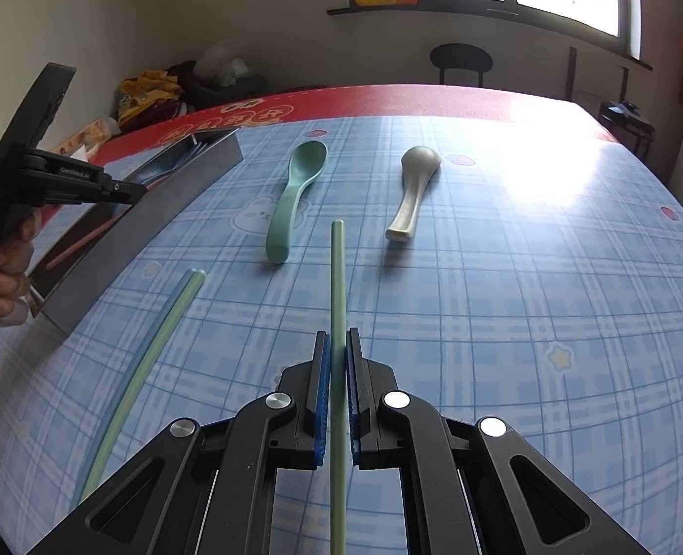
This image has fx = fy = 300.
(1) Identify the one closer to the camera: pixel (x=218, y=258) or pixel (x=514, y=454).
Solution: pixel (x=514, y=454)
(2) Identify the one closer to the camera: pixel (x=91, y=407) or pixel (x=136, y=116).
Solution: pixel (x=91, y=407)
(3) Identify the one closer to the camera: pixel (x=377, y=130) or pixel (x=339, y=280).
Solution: pixel (x=339, y=280)
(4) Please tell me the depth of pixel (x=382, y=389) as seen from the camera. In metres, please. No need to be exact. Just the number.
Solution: 0.09
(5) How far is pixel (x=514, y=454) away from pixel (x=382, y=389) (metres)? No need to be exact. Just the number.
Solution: 0.04
